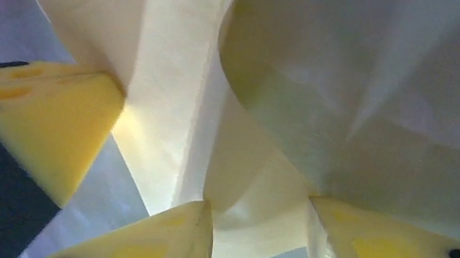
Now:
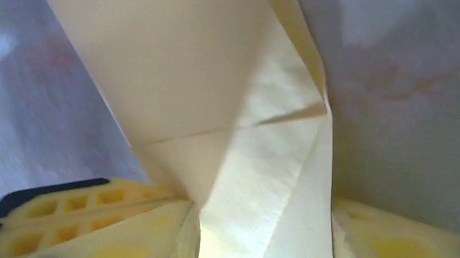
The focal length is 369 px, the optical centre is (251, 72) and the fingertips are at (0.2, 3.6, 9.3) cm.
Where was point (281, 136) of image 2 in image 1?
out of view
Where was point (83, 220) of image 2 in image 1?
out of view
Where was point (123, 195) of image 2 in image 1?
[42, 72]
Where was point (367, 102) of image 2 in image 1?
out of view
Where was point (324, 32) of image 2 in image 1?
out of view
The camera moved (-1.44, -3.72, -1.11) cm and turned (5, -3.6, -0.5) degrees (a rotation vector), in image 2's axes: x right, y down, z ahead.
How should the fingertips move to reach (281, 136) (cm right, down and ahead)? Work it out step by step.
In image 1: out of view, so can't triangulate
Estimated depth ≈ 10.0 cm
Right of the camera = (x - centre x) · depth / focal length = (281 - 251) · 10.0 / 369 = 0.8 cm
Down from the camera = (y - centre y) · depth / focal length = (136 - 72) · 10.0 / 369 = 1.7 cm
Offset = (right, down, depth) - fingertips = (0.8, 1.7, 10.0) - (0.2, 3.6, 9.3) = (0.6, -1.9, 0.7) cm
Between the fingers? maybe
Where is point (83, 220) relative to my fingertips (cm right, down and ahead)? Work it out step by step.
In image 1: out of view, so can't triangulate
Estimated depth ≈ 12.5 cm
Right of the camera = (x - centre x) · depth / focal length = (83 - 251) · 12.5 / 369 = -5.7 cm
Down from the camera = (y - centre y) · depth / focal length = (220 - 72) · 12.5 / 369 = 5.0 cm
Offset = (right, down, depth) - fingertips = (-5.7, 5.0, 12.5) - (0.2, 3.6, 9.3) = (-5.9, 1.4, 3.2) cm
Between the fingers? no
